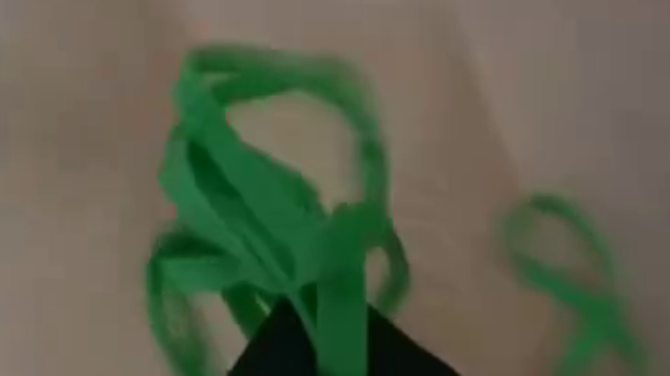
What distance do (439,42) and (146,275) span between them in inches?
4.78

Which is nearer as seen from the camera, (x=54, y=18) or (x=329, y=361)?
(x=329, y=361)

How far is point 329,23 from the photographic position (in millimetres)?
205

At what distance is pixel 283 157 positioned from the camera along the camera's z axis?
20.2 cm

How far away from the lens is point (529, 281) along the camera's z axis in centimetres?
17.9

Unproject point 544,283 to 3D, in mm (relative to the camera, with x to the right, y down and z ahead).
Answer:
(58, 27, 178)

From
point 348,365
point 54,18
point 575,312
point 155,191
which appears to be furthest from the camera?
point 54,18

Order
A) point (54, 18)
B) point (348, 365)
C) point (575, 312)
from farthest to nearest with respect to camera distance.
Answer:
point (54, 18), point (575, 312), point (348, 365)

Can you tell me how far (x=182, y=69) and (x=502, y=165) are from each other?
11.1cm

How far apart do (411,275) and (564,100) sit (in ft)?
0.220

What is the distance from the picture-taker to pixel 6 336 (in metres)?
0.210

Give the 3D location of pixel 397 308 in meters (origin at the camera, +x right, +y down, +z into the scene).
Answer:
(0.018, 0.036, 0.185)

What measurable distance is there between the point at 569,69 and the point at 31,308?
0.193 metres

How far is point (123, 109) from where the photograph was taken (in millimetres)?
215

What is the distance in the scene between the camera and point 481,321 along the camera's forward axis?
179 millimetres

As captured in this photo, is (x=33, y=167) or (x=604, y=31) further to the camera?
(x=33, y=167)

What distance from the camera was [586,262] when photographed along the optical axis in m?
0.177

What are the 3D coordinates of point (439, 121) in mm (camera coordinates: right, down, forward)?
(31, -20, 192)

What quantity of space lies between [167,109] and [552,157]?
0.410 feet

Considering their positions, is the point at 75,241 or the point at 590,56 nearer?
the point at 590,56

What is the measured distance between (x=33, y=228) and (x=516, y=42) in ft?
0.573

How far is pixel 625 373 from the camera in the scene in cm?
17.0

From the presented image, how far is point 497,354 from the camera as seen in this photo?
0.177m
